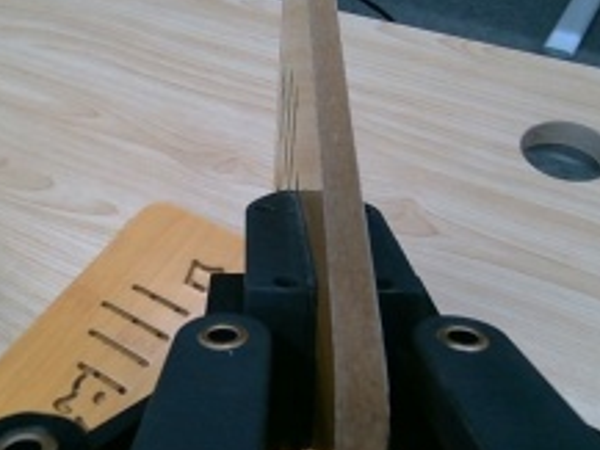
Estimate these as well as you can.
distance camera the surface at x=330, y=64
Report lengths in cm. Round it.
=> 10
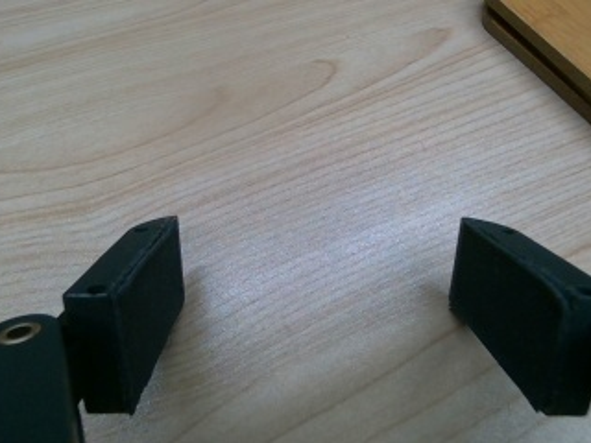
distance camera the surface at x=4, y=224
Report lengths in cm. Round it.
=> 11
